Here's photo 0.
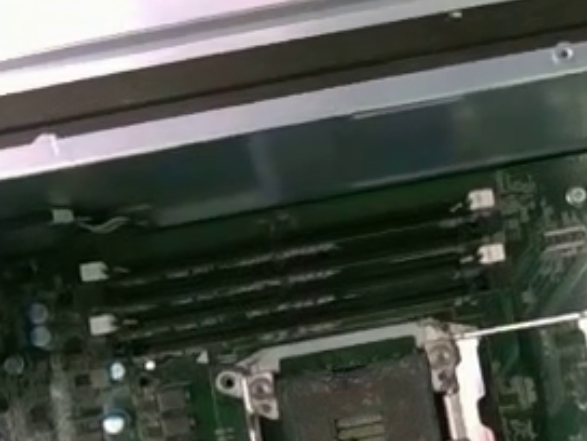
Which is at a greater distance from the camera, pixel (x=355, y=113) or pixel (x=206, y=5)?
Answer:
pixel (x=206, y=5)
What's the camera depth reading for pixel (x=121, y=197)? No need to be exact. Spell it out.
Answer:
two hundred ninety-seven millimetres
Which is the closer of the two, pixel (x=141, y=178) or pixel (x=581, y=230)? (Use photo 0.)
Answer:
pixel (x=141, y=178)
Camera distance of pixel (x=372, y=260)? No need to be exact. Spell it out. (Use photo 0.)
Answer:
three hundred thirty-one millimetres
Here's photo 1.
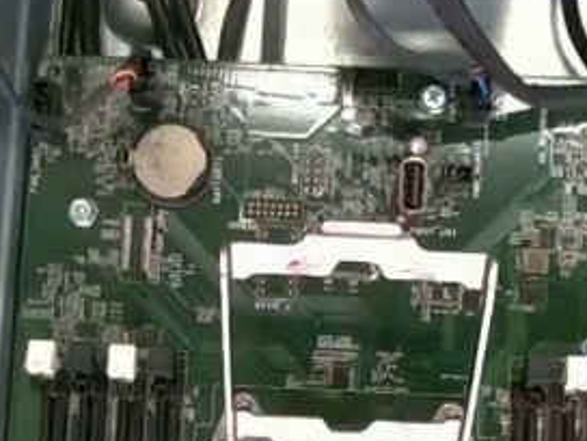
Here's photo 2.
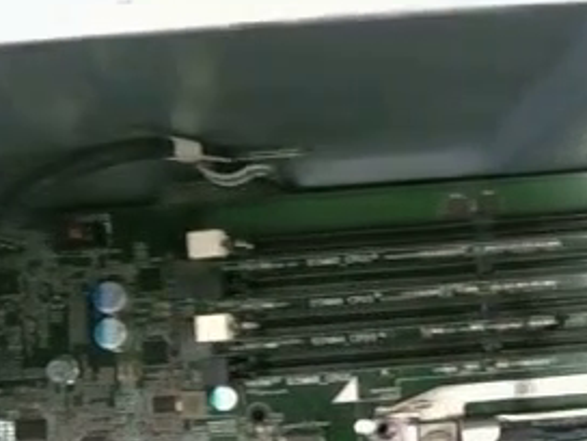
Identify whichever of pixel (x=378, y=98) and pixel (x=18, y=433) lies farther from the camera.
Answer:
pixel (x=18, y=433)
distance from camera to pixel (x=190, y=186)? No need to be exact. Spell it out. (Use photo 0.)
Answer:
three hundred four millimetres
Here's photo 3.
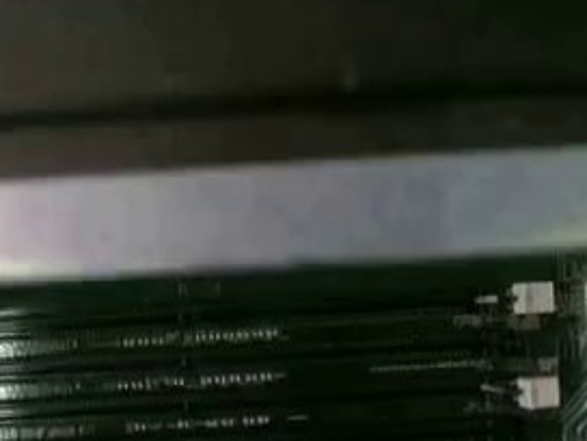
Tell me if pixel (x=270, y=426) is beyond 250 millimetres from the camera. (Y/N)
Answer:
N
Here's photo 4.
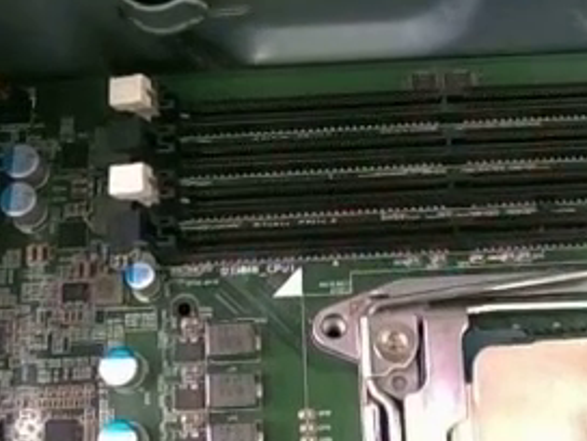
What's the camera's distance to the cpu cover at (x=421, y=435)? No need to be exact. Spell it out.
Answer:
one hundred sixty-nine millimetres
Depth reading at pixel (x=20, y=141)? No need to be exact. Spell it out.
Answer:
two hundred one millimetres
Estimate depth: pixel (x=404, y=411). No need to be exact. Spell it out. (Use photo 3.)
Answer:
one hundred ninety-eight millimetres
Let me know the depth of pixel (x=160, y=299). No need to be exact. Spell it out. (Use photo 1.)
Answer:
two hundred thirty-three millimetres
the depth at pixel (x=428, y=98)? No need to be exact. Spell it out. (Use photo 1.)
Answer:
two hundred thirty-eight millimetres
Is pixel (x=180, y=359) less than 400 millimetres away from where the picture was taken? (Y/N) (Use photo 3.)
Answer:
Y
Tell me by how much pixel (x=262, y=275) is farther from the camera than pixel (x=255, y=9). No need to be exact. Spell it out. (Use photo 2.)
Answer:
one hundred forty-two millimetres
